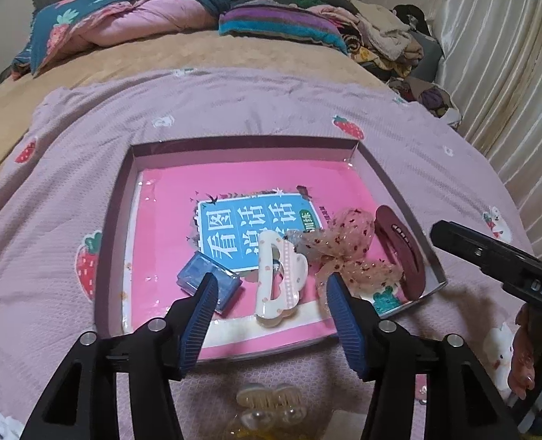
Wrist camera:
Ranking the small blue box @ <192, 273> and the maroon hair clip @ <400, 252> by depth, the farther comes out as the maroon hair clip.
Between the shallow box @ <115, 221> and the lilac strawberry bedspread @ <231, 102>, the one that comes first in depth is the shallow box.
Pixel <430, 60> appears at a camera distance of 122.6 centimeters.
Looking through the camera, the sheer dotted bow @ <344, 245> is about 21.1 centimeters away.
From the lens, pixel <108, 175> is about 24.2 centimeters away.
Between pixel <236, 194> and pixel <109, 61>, the one that lies farther from the camera is pixel <109, 61>.
Ranking pixel <412, 311> and pixel <309, 27> by depth, the farther comes out as pixel <309, 27>.
